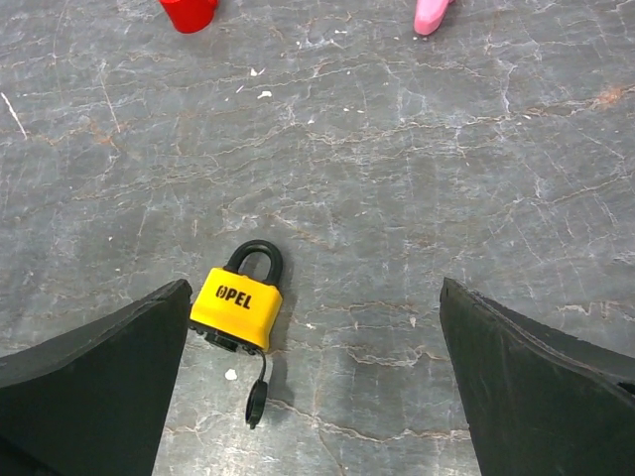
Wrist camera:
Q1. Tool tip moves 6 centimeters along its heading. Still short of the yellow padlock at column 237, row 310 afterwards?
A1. no

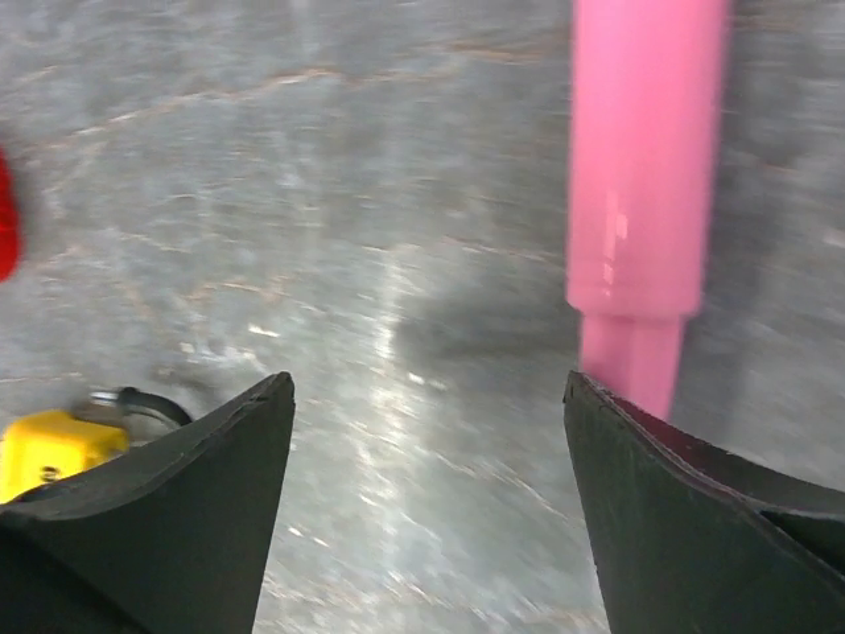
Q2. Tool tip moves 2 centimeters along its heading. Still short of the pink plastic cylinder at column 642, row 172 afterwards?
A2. yes

